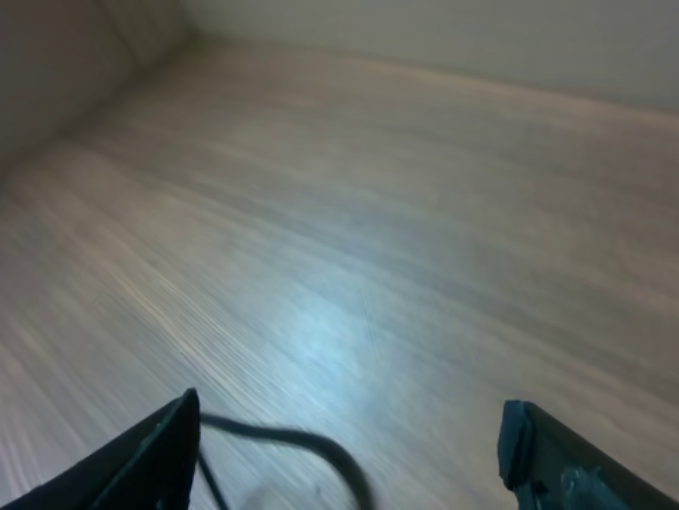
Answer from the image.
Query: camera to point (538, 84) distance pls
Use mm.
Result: It's roughly 426 millimetres from the lens.
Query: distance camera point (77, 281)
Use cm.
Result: It's roughly 46.2 centimetres from the lens.
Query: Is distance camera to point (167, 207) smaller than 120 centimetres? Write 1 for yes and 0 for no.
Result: 1
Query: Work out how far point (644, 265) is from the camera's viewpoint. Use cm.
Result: That's 28.9 centimetres.
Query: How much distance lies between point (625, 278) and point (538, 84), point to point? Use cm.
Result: I'd say 22.5 centimetres.
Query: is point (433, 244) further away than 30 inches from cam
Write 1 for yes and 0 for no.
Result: 0
